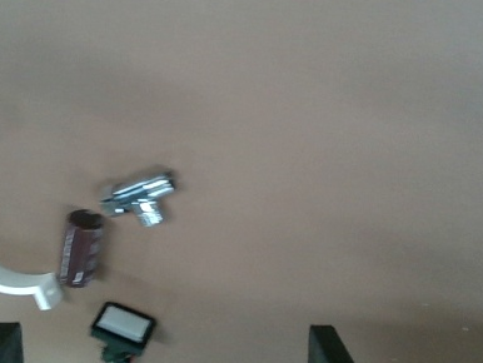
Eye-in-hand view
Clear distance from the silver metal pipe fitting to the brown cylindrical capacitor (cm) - 1.8 cm
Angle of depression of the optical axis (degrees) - 67°
